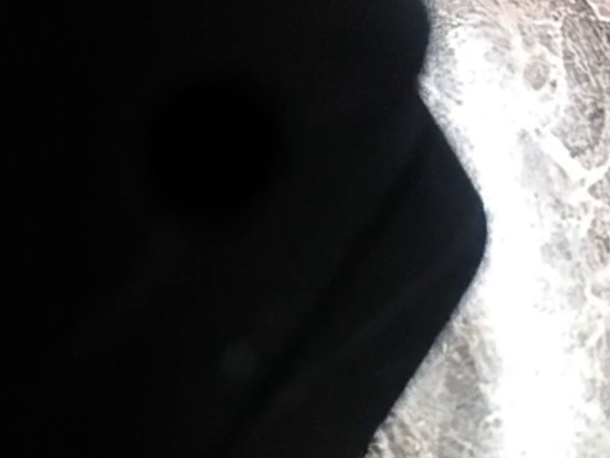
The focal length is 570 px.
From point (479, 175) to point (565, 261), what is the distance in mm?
26

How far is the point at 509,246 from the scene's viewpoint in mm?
113

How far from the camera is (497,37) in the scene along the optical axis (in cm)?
11.8

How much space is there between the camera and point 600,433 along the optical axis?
107mm

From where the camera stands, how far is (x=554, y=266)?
0.112m

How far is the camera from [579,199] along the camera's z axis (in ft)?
0.371

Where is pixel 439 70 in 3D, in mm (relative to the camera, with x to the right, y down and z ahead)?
(29, -34, 118)

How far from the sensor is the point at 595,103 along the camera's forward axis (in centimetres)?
11.5

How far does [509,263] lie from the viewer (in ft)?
0.370

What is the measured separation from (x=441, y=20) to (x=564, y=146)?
3.9 cm

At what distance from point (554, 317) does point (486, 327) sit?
15 mm

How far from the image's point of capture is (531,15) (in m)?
0.118

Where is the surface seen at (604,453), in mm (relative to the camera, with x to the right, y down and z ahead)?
(66, 48, 107)

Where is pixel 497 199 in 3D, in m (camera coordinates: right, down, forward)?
(0.040, -0.006, 0.115)

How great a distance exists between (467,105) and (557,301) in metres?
0.045

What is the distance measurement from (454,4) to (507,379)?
8.3cm

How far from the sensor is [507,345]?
11.1cm
